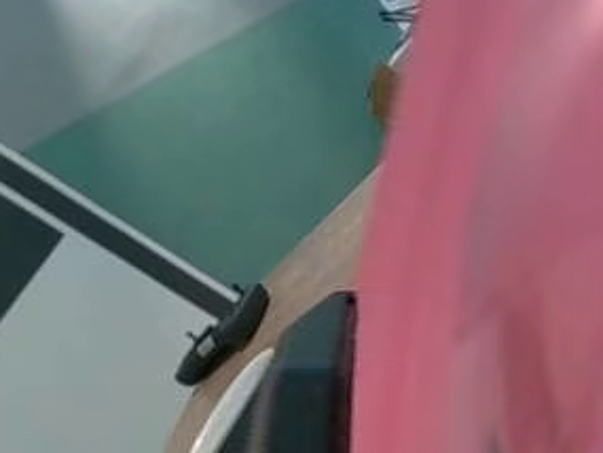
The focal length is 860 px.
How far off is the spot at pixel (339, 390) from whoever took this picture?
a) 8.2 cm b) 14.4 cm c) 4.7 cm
a) 8.2 cm
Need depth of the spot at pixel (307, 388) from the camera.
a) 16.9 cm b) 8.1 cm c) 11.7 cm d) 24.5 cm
b) 8.1 cm
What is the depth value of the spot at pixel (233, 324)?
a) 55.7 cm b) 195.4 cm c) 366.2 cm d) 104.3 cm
d) 104.3 cm
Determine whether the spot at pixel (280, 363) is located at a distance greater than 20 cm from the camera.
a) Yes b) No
b) No
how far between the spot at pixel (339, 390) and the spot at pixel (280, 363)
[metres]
0.008 m
